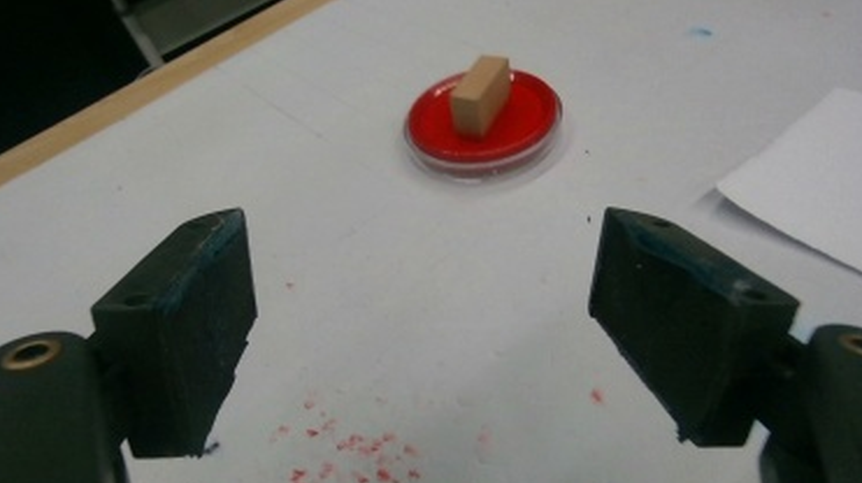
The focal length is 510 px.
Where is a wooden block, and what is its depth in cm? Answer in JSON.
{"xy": [482, 94], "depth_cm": 22.8}
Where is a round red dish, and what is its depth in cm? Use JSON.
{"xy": [521, 128], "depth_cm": 24.3}
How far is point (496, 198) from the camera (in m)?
0.237
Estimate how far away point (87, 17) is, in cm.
140.8
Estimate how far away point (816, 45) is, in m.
0.257
